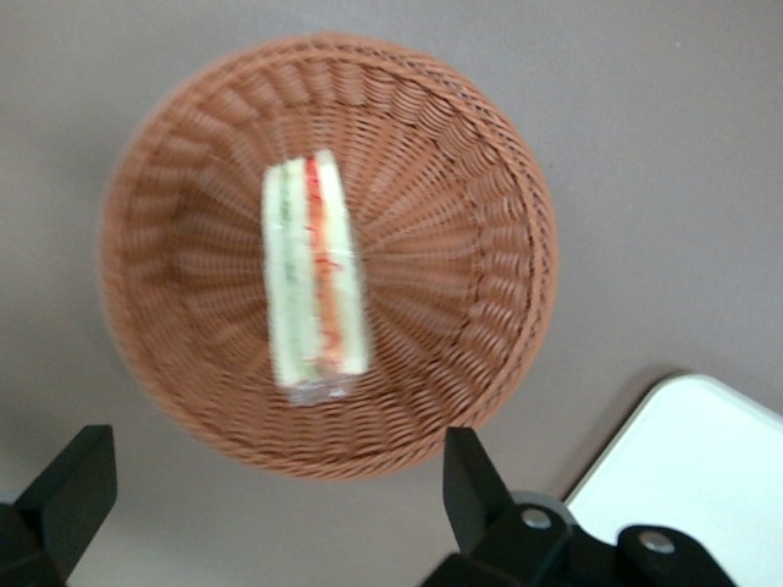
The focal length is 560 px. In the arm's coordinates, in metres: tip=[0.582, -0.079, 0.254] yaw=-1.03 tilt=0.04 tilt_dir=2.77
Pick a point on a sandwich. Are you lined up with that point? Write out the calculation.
Sandwich: at (315, 273)
Going straight down, the gripper lands at: (309, 301)
Offset right in the picture ≈ 0.002 m
Offset up in the picture ≈ 0.014 m
Picture right, in the arm's axes = (cos(yaw), sin(yaw)) = (cos(-1.03), sin(-1.03)) = (0.515, -0.857)
Picture up, in the arm's axes = (-sin(yaw), cos(yaw)) = (0.857, 0.515)
Move = offset right * picture right + offset up * picture up = 0.002 * (0.515, -0.857) + 0.014 * (0.857, 0.515) = (0.013, 0.005) m
Target = tip + move = (0.582, -0.079) + (0.013, 0.005) = (0.595, -0.074) m
Distance to move = sqrt(0.013^2 + 0.005^2) = 0.014 m
Lined up (within 0.02 m)? 0.014 < 0.02, so yes
